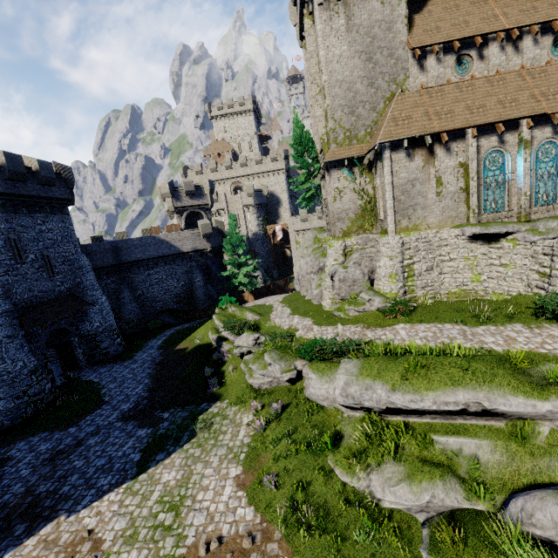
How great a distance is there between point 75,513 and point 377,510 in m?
10.6

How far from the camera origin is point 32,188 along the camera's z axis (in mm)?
20969

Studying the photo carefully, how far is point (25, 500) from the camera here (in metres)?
11.2

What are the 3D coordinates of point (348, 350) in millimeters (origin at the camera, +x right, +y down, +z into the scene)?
(3173, 3293, 12773)

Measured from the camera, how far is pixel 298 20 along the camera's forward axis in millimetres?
22844

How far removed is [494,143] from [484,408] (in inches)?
646

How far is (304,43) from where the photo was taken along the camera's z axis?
898 inches

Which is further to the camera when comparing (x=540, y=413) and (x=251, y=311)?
(x=251, y=311)

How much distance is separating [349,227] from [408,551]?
58.5 ft

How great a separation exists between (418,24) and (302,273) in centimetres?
1972

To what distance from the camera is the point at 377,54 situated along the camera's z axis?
18.8 meters

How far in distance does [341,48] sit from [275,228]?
110 ft

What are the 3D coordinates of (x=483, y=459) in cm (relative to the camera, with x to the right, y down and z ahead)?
(574, 508, 784)

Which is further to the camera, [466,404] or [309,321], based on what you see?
[309,321]

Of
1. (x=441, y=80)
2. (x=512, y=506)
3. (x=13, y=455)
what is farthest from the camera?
(x=441, y=80)

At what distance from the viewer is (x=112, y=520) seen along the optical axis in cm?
964

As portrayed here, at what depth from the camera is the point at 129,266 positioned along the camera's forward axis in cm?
3212

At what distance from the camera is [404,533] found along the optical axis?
7938 mm

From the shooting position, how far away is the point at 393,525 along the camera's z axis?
26.8 ft

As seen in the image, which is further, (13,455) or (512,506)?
(13,455)

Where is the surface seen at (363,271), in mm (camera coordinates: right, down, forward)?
(5777, -509, 19156)

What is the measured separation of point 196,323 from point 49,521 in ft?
70.1

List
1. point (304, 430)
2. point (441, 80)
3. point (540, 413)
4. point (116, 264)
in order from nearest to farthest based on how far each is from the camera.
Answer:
point (540, 413) → point (304, 430) → point (441, 80) → point (116, 264)
